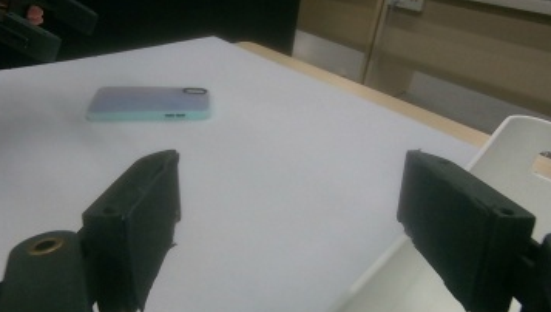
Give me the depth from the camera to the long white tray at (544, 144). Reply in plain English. That's 26.2 cm.
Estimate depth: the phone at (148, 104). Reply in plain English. Its depth is about 42.3 cm.
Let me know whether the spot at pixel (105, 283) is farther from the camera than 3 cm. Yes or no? yes
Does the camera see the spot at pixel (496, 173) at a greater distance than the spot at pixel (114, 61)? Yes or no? no
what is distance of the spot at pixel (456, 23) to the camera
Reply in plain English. Looks like 150.8 cm.
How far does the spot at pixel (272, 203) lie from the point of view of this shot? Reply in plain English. It's roughly 29.7 cm from the lens.
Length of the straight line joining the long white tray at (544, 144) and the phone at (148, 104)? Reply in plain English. About 40.4 cm.
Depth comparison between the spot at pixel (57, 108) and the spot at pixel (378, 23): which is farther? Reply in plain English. It would be the spot at pixel (378, 23).
